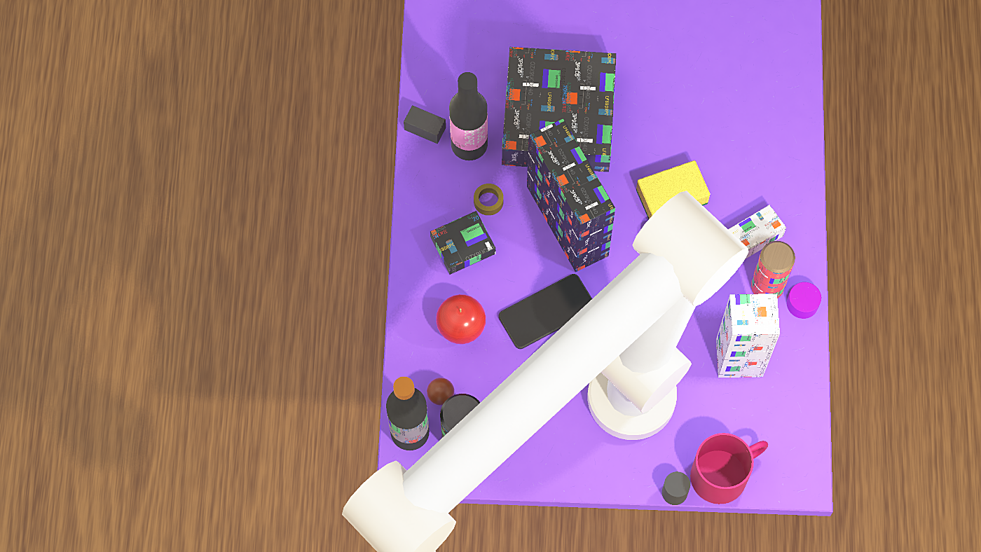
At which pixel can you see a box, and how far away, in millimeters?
[558,97], 3289 millimeters

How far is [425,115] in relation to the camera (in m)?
3.311

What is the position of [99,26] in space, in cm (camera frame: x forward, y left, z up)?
(443.7, 84.8, 54.2)

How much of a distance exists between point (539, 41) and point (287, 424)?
1.111m

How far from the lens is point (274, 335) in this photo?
4.185 m

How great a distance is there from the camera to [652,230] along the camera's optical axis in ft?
8.755

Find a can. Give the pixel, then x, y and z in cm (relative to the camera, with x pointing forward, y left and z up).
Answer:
(773, 268), at (310.9, -43.0, 1.1)

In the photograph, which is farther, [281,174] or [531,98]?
[281,174]

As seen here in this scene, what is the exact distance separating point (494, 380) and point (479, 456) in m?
0.502

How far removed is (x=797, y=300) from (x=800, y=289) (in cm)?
2.0

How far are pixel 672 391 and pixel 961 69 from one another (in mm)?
1577

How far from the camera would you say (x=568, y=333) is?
2.689m

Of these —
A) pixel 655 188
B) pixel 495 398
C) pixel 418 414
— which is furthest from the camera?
pixel 655 188

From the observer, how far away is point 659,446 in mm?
3149

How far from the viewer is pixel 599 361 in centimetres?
268.6

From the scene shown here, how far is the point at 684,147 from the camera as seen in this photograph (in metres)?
3.327

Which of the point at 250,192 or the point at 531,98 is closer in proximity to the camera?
the point at 531,98

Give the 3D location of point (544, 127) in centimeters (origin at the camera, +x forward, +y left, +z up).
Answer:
(327.0, -8.7, 23.8)

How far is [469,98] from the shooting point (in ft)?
10.296
